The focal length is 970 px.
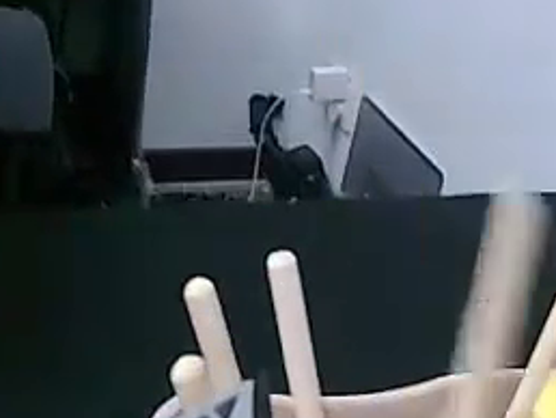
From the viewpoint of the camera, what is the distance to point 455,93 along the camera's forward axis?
126.4 centimetres

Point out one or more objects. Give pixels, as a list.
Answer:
- blurred chopstick (501, 287)

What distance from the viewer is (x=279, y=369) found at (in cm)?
47.7

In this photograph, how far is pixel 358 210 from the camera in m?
0.62

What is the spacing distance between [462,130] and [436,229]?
2.246 feet

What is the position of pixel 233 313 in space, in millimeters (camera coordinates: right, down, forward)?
(-23, 55, 517)

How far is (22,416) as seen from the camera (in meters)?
0.44

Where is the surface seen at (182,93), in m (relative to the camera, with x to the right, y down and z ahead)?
(-0.170, -0.206, 1.766)

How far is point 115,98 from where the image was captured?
1428 millimetres

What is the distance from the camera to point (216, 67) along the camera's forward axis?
1.74 m

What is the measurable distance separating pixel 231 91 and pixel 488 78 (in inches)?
26.29

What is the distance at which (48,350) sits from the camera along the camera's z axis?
0.48 meters

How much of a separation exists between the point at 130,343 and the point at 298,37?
1.28 metres

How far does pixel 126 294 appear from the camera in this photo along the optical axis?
0.53m
